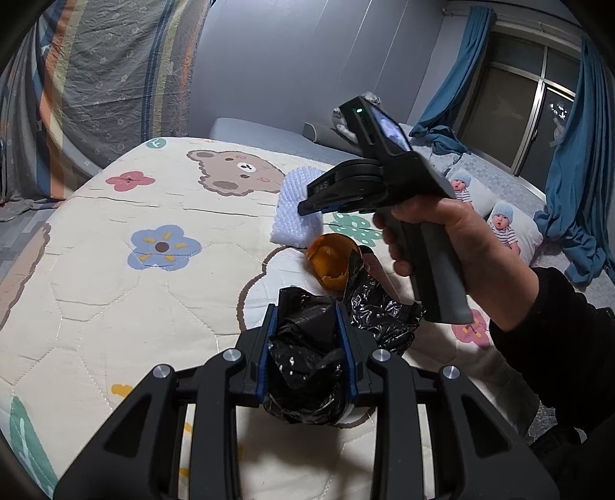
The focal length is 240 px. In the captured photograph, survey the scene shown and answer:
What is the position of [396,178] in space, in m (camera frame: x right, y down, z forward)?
(0.067, -0.053, 0.162)

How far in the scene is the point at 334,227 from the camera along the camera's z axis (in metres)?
0.353

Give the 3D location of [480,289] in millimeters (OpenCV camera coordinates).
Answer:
(144, 33, 156)

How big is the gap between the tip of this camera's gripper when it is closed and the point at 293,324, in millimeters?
26

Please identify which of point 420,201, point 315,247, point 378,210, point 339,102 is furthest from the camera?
point 339,102

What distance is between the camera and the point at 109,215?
20.7 centimetres

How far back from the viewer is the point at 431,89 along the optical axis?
187.4 centimetres

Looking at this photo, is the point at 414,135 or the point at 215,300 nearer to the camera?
the point at 215,300

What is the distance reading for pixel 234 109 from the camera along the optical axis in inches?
64.50

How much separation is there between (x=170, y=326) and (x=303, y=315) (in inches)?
4.18

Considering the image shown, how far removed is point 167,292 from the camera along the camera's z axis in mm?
166

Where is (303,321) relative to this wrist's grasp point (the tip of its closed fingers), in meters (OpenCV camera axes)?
(-0.002, -0.002, -0.025)

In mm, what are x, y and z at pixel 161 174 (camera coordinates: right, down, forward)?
(-240, -124, 321)

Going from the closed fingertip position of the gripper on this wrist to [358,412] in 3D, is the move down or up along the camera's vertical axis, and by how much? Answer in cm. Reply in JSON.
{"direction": "down", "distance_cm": 7.8}

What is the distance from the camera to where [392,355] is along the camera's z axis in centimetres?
7.5

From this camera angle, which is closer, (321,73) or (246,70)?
(246,70)

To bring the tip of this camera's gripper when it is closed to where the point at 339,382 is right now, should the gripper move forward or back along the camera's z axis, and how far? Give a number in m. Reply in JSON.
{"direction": "back", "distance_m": 0.047}

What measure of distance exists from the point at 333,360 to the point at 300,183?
285 mm

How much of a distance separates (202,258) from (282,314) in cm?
13.3

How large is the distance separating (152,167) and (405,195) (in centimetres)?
40.1

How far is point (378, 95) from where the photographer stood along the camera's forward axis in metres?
1.950

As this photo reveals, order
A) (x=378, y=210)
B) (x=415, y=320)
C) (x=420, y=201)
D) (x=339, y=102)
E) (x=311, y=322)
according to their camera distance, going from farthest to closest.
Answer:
(x=339, y=102)
(x=378, y=210)
(x=420, y=201)
(x=415, y=320)
(x=311, y=322)

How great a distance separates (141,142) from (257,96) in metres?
1.032

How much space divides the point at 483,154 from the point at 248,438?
247.7 centimetres

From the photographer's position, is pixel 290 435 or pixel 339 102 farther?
pixel 339 102

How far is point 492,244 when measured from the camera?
0.460ft

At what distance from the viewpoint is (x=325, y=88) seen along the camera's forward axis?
1.762m
